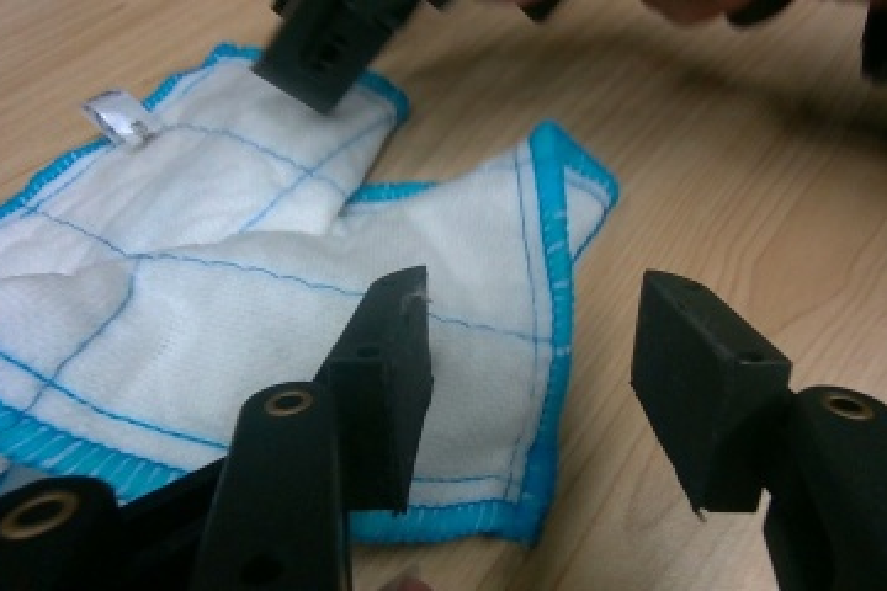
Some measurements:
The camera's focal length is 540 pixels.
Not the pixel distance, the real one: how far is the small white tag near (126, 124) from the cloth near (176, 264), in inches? 2.9 in
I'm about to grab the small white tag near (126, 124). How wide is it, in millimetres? 20 mm
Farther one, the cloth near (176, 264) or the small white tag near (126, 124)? the small white tag
